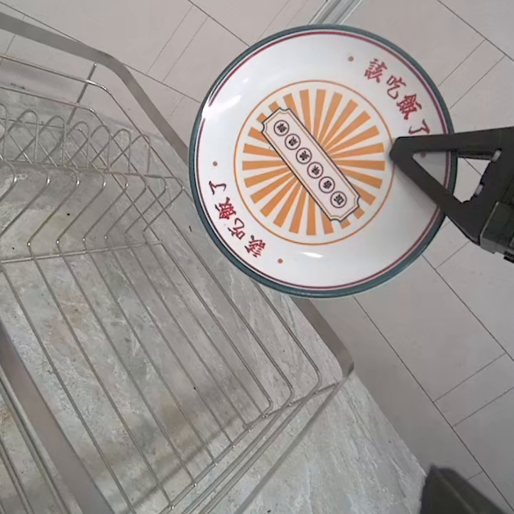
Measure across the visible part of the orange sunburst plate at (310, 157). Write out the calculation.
Real size: about 17.9 cm
Edges: (308, 295), (329, 28)
Size in the image = sqrt((329 - 308)^2 + (295 - 28)^2) = 268 px
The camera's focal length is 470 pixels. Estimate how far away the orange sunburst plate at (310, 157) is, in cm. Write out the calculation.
Depth = focal length * real size / size in the image = 470 * 17.9 / 268 = 31.4 cm
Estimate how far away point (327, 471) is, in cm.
49.1
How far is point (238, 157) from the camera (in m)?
0.348
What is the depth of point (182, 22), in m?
0.709
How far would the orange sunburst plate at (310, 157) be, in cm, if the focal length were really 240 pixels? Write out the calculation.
Depth = focal length * real size / size in the image = 240 * 17.9 / 268 = 16.0 cm
